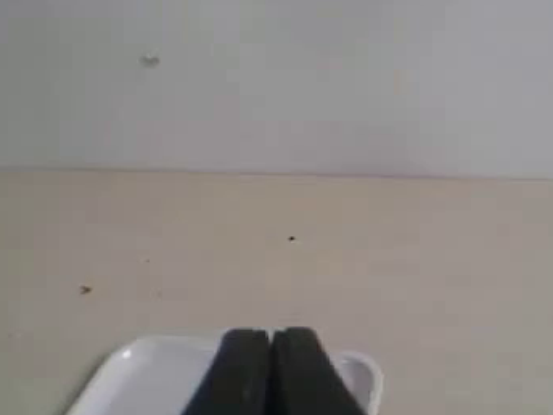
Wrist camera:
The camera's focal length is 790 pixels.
Prompt: Find the depth of point [359, 5]. I need it in cm.
Response: ~66.3 cm

Prompt: Estimate the real-world distance between point [495, 47] and point [407, 61]. I need it in cm.
Response: ~7.4 cm

Prompt: How far is point [438, 116] from me, looking through this camera, in cm?
Response: ~69.5 cm

